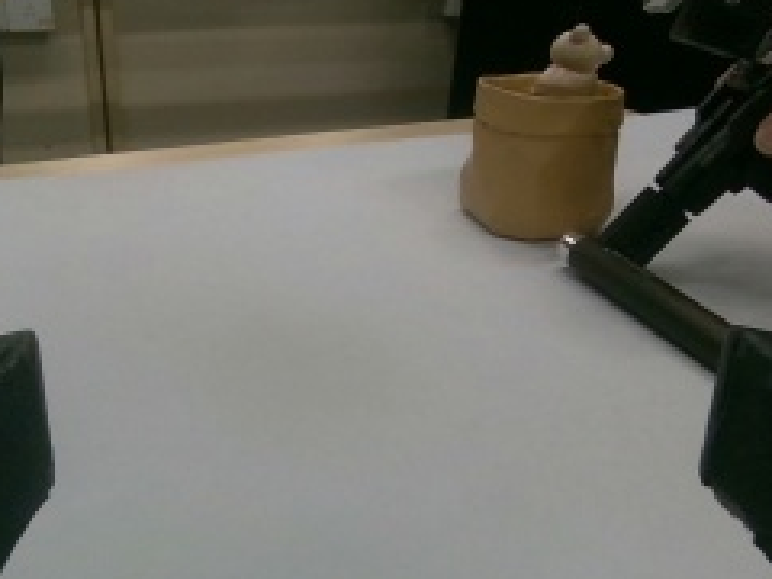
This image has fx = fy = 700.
The tan pot at (x=545, y=139) — how wide is it in reality?
About 74 millimeters.

depth check: the tan pot at (x=545, y=139) vs the wall socket at (x=17, y=4), which is farther
The wall socket, by depth.

